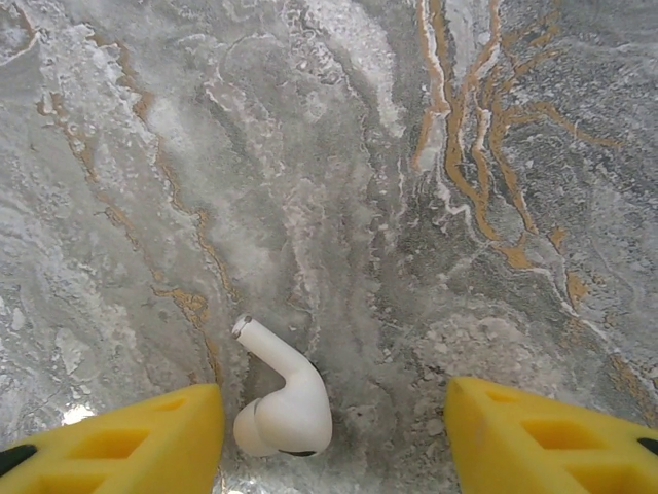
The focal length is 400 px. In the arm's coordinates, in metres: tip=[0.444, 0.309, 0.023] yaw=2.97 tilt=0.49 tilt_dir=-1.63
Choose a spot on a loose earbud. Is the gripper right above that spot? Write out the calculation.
Loose earbud: pixel (285, 407)
Spot straight below the gripper: (334, 399)
Error right in the image ≈ -0.009 m
Error up in the image ≈ 0.001 m
Image right, in the arm's axes = (cos(yaw), sin(yaw)) = (cos(2.97), sin(2.97)) = (-0.985, 0.171)
Image up, in the arm's axes = (-sin(yaw), cos(yaw)) = (-0.171, -0.985)
Move = error right × image right + error up × image up = -0.009 × (-0.985, 0.171) + 0.001 × (-0.171, -0.985) = (0.009, -0.003) m
Goal = tip + move = (0.444, 0.309) + (0.009, -0.003) = (0.453, 0.306) m
Distance to move = √(0.009² + (-0.003)²) = 0.009 m
Lined up (within 0.02 m)? 0.009 < 0.02, so yes
